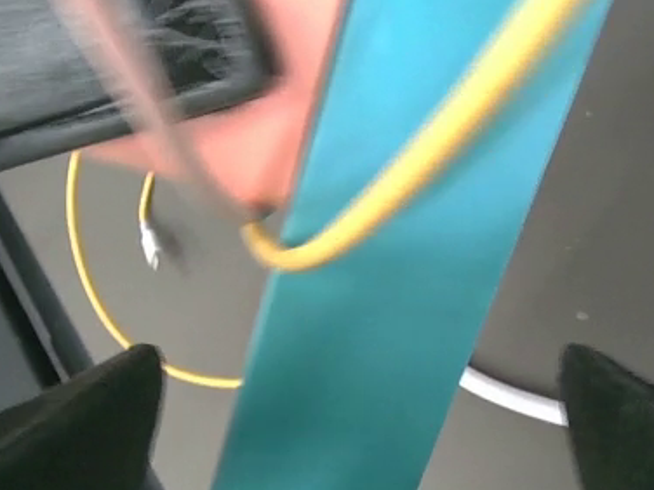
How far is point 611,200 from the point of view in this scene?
0.212 m

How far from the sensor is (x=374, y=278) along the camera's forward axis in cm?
9.3

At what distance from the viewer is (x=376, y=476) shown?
0.104 meters

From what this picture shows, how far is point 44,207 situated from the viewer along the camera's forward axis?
38.4 centimetres

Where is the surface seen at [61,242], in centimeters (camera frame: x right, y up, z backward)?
(-14.1, 0.1, -37.3)

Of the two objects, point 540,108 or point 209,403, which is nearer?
point 540,108

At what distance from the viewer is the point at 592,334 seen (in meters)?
0.211

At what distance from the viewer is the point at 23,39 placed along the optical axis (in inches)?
3.08

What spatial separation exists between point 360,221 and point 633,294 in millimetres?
151

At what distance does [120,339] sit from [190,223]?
0.232 ft

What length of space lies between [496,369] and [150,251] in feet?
0.582

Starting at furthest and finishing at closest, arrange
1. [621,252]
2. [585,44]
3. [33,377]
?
[33,377], [621,252], [585,44]

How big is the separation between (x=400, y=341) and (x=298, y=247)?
0.065ft

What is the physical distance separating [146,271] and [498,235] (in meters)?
0.266

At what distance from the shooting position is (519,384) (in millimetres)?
224

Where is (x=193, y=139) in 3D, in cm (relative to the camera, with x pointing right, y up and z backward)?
(-1.7, 1.4, -9.2)

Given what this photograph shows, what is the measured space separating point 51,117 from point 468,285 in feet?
0.184

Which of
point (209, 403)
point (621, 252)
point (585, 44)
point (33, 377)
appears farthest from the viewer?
point (33, 377)

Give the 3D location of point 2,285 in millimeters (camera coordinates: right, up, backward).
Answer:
(-189, -24, -410)

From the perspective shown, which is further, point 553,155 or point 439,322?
point 553,155

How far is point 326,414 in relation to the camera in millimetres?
101

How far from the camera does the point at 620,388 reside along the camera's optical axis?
11.7cm

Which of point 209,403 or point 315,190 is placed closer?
point 315,190
